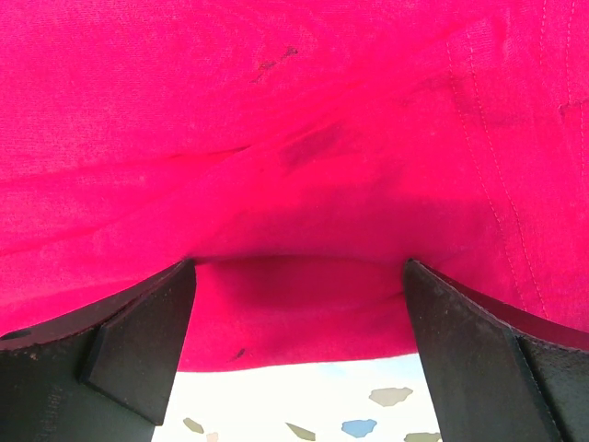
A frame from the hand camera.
Measured from the camera, the closer of point 301,349 and point 86,349 is point 86,349.
Measured point to point, point 352,426 and point 199,17 are 19.7 centimeters apart.
Between point 301,349 and point 306,121, the distance is 10.2 centimeters.
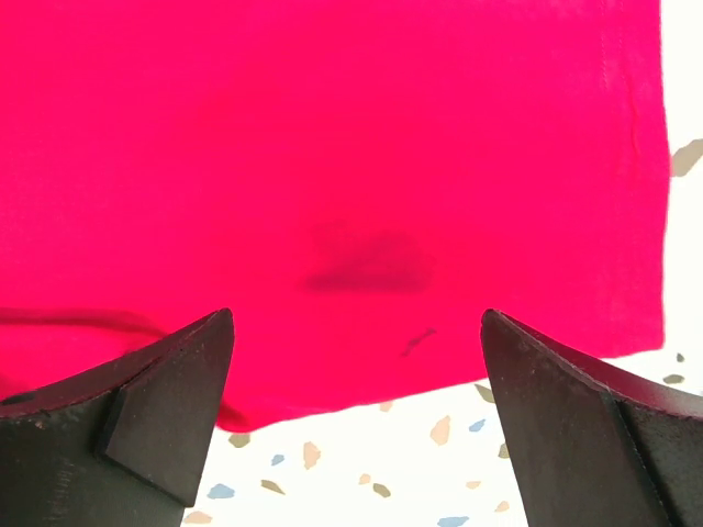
Measured from the camera, the closer of point 167,440 and point 170,249 is point 167,440.
Measured point to point, point 446,456 and point 433,492 are 2.7 centimeters apart.
Between point 204,242 and point 167,440, the distance is 10.8 centimeters.
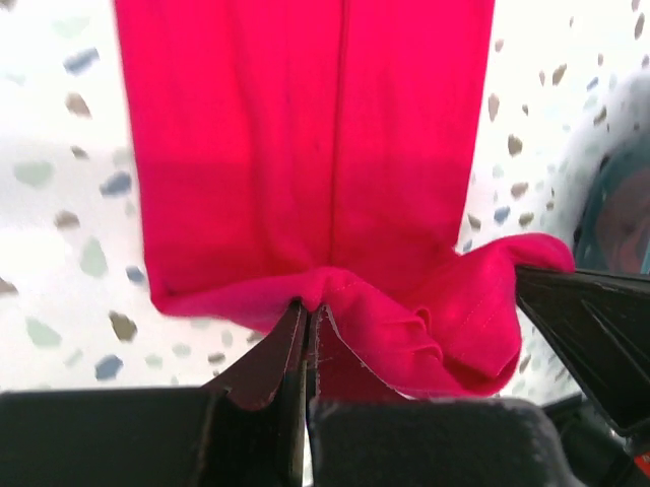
Measured from the camera, the closer of point 177,266 and point 38,199 is point 38,199.
Measured point to point, point 38,199 and point 119,273 are 5.1 centimeters apart.
Between point 356,256 and point 177,266, the distance is 11.5 centimeters.
